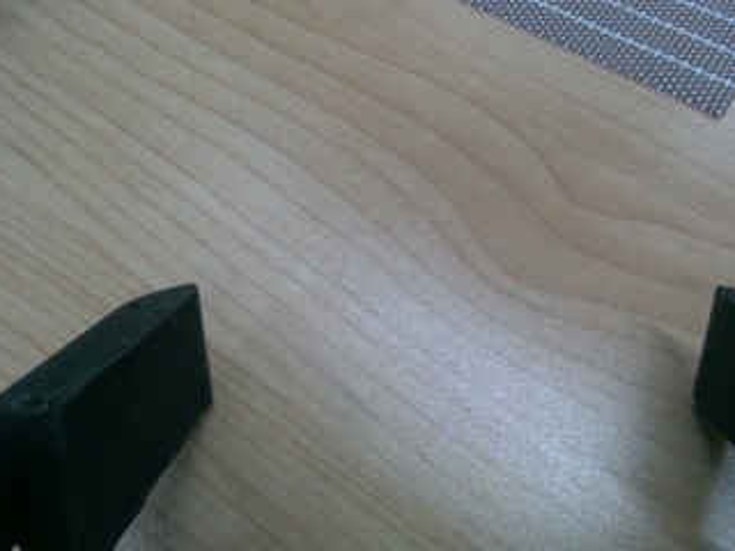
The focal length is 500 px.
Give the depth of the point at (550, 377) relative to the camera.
10 cm
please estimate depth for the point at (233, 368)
10 cm
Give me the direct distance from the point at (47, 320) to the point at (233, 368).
4 cm
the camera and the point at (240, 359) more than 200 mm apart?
no
